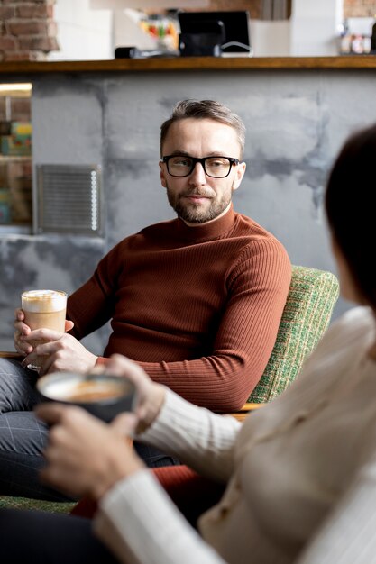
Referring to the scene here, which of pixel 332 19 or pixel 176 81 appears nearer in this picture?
pixel 176 81

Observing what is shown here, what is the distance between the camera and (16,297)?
158 inches

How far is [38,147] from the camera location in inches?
157

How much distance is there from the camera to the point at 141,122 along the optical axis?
381 centimetres

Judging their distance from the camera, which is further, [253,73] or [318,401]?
[253,73]

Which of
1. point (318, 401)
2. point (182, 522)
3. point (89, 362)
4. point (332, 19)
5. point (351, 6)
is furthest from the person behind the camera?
point (351, 6)

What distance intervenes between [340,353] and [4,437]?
41.2 inches

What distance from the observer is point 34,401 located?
7.09 feet

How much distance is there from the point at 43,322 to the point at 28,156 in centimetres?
224

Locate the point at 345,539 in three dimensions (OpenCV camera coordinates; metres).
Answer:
(0.17, 0.28, 0.87)

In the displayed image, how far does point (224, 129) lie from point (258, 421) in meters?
1.20

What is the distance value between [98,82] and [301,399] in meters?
2.93

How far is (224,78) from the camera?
3684mm

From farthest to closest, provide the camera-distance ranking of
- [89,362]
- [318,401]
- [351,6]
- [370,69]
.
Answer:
[351,6]
[370,69]
[89,362]
[318,401]

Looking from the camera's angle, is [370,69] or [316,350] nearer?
[316,350]

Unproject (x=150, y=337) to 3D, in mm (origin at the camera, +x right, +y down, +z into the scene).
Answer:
(-103, 150, 2143)

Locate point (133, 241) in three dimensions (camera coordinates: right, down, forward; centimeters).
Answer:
(-16, -12, 240)

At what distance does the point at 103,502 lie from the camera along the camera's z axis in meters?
0.90

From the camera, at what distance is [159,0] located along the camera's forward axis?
560 cm

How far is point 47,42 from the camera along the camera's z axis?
492cm

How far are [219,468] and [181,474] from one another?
0.16 metres

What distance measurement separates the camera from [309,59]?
352 centimetres

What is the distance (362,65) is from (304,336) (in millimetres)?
1833
